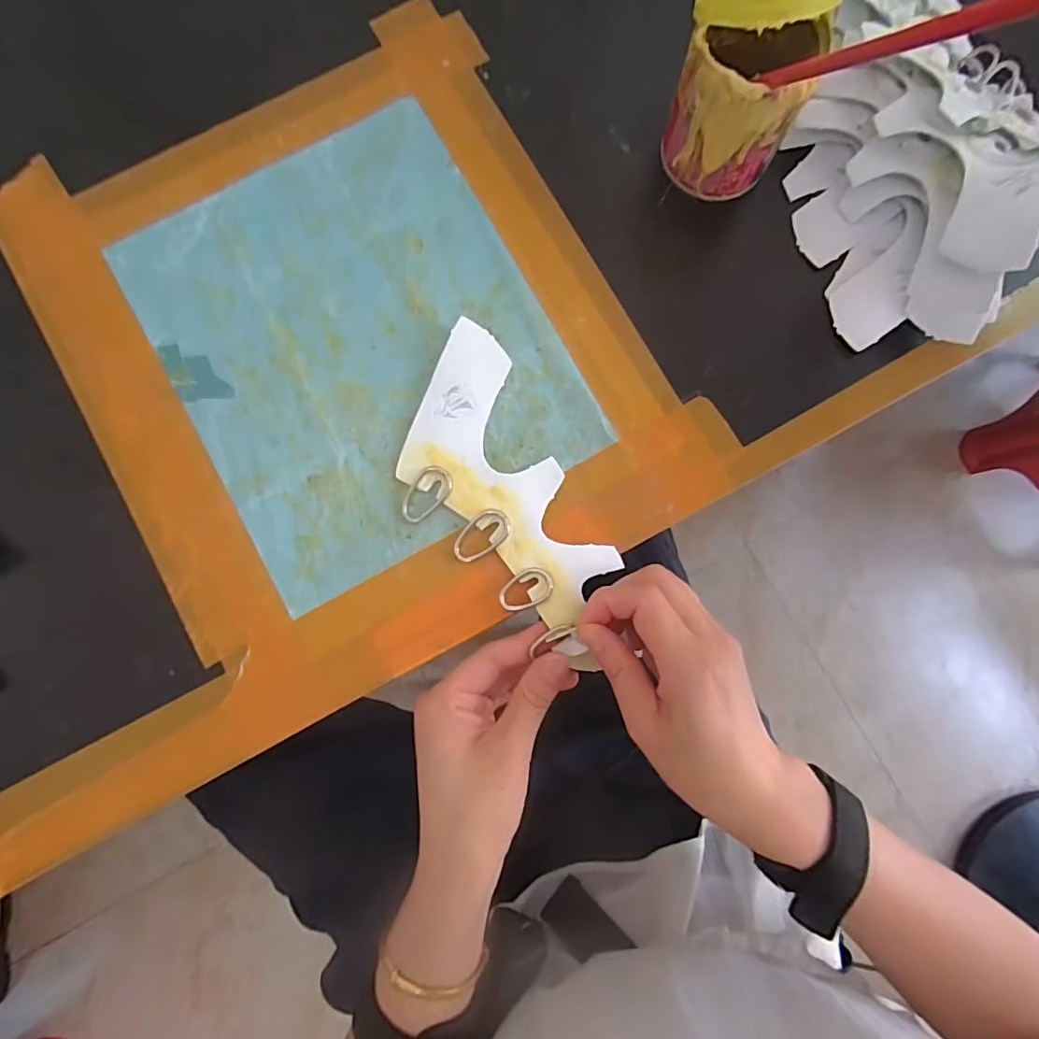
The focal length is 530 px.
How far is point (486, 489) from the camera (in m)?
0.283
